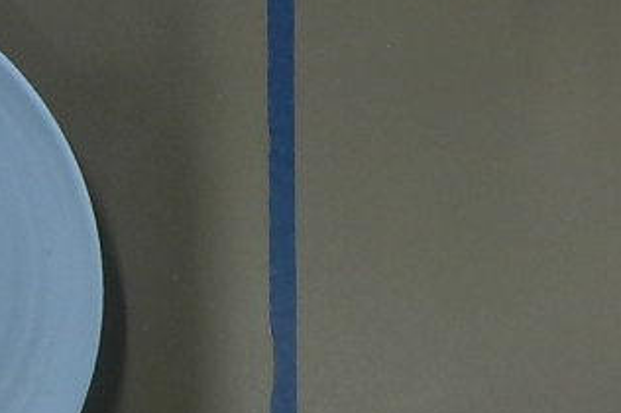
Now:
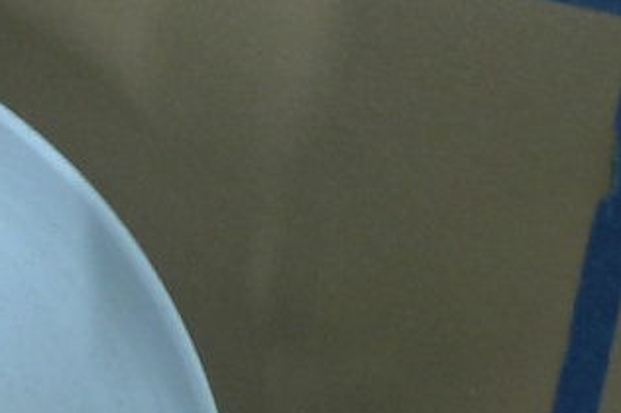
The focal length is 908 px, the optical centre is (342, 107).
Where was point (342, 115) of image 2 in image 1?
out of view
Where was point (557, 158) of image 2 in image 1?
out of view
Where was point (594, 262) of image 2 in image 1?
[273, 3]
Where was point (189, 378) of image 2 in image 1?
[43, 109]
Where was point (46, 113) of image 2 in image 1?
out of view
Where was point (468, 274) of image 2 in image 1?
[202, 27]
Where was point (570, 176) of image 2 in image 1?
out of view
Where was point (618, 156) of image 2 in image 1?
out of view
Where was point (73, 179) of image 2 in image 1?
out of view
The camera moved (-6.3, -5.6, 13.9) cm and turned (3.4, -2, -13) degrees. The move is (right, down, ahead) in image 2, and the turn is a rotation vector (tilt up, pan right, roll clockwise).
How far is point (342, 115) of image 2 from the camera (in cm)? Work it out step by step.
In image 1: out of view, so can't triangulate
Depth by eye ≈ 20.3 cm
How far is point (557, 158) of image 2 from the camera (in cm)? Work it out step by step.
In image 1: out of view, so can't triangulate
Depth by eye ≈ 20.1 cm
